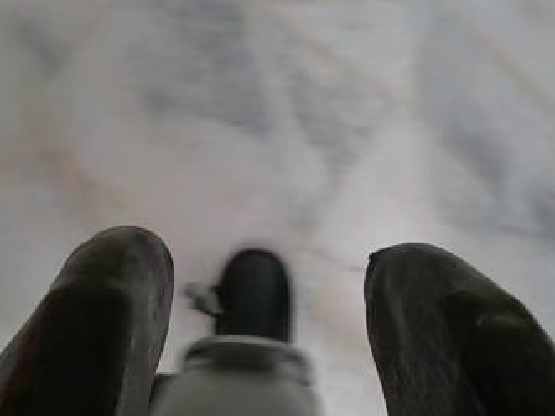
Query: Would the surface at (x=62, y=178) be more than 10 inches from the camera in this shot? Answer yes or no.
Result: Yes
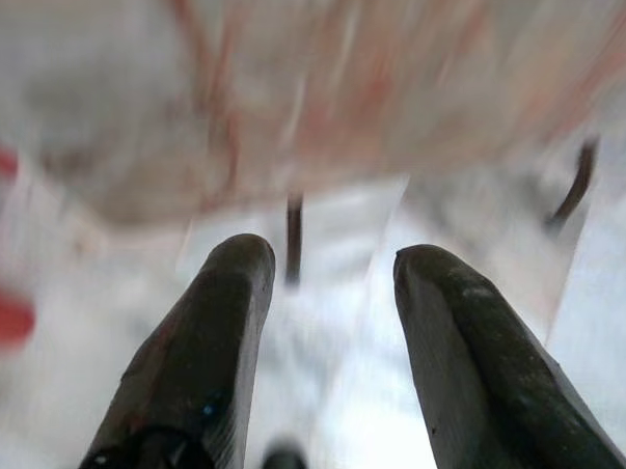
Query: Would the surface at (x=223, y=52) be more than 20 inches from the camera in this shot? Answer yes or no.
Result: No
